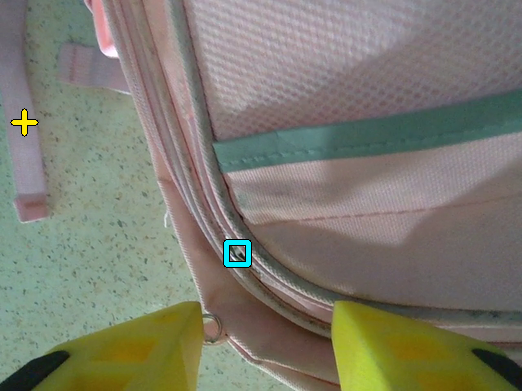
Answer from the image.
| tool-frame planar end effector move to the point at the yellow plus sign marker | Left by 17 centimeters, up by 2 centimeters |
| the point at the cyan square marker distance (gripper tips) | 2 centimeters |
